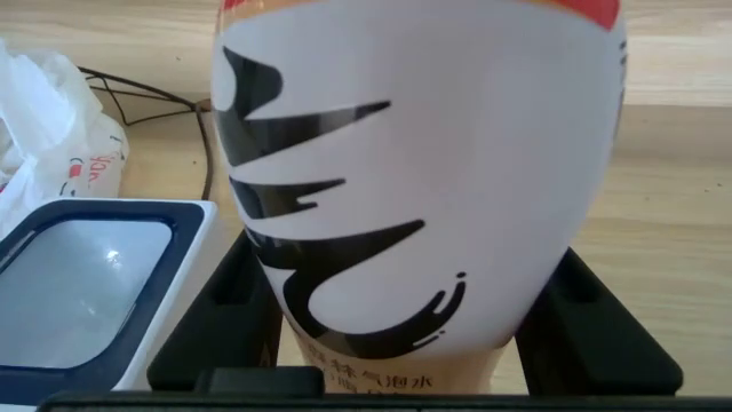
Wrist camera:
Determine the distance from the surface at <69, 348> to the surface at <100, 256>. Give it in mm. Answer in JSON.
Answer: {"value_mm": 43}
Distance from camera to the surface at <577, 291>: does it exceed 200 millimeters? Answer in JSON.
Answer: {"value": false}
quick check: the surface at <100, 256> or the surface at <69, 348> closer to cam? Answer in JSON.
Answer: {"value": "surface at <69, 348>"}
How much distance lies between the surface at <100, 109> and the surface at <674, 153>, point to point? Give it in mm. Answer in JSON.
Answer: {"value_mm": 514}
Let me know the depth of the surface at <151, 132>. Give it in mm. Answer in JSON.
Answer: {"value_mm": 425}
What's the z-distance of the surface at <714, 161> from the camera? Give it in mm. Answer in JSON.
Answer: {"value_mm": 337}
Range to the surface at <100, 109>? Give it in mm. Answer in JSON.
Answer: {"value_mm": 313}
Tell me the distance from the viewpoint to the surface at <674, 153>. Give it in mm. Answer in JSON.
Answer: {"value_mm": 351}
